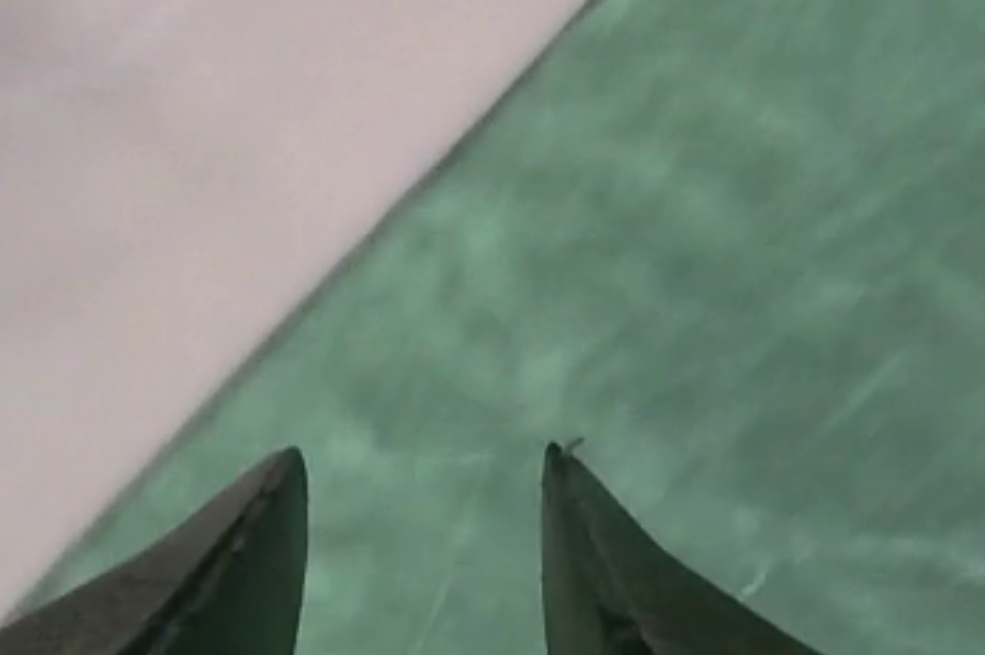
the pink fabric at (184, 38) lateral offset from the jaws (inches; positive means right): -2.4
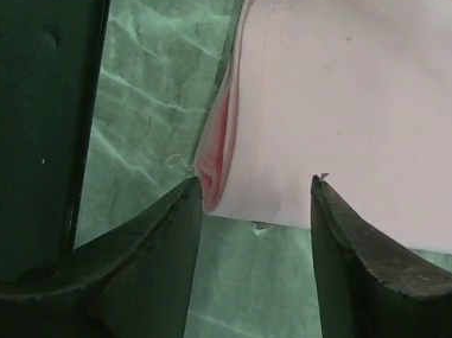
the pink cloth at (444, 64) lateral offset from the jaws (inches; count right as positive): +3.3
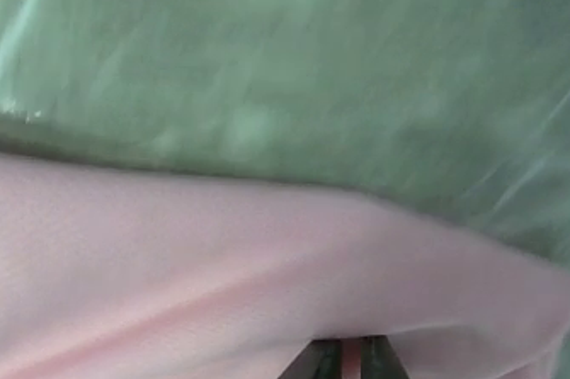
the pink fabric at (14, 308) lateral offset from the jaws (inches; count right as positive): -2.6
